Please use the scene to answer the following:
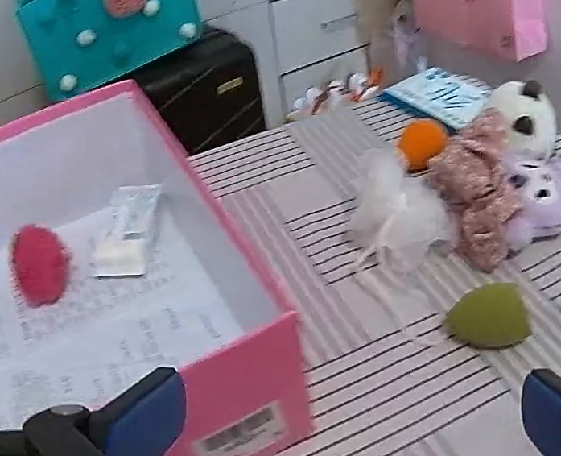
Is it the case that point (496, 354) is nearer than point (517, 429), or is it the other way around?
point (517, 429)

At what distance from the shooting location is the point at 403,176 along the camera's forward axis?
0.43 m

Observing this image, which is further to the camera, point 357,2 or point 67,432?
point 357,2

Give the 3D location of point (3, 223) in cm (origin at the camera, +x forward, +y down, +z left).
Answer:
(46.9, -0.4, 23.4)

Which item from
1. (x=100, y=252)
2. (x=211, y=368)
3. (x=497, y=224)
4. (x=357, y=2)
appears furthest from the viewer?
(x=357, y=2)

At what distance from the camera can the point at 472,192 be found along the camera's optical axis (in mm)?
401

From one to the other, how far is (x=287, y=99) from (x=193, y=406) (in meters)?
1.22

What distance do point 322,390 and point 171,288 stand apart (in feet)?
0.46

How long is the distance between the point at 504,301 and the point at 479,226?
7.5 centimetres

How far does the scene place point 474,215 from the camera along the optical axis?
0.41m

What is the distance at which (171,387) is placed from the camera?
0.465 feet

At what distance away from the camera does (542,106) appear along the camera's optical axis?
17.78 inches

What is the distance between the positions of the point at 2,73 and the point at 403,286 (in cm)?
93.9

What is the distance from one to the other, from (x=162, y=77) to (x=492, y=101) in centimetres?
66.0

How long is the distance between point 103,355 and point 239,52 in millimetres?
768

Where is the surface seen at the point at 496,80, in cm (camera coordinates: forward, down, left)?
(117.8, -31.2, -44.7)

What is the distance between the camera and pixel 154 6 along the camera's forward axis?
93.7 centimetres

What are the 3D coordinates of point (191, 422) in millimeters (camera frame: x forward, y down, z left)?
(263, 88, 42)

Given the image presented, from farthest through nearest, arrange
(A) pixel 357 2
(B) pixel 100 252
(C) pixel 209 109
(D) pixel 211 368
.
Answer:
(A) pixel 357 2 → (C) pixel 209 109 → (B) pixel 100 252 → (D) pixel 211 368

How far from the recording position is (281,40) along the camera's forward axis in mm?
1315

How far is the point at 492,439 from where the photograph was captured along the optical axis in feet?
1.02

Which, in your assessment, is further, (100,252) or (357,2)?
(357,2)

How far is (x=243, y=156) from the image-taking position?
1.800 feet
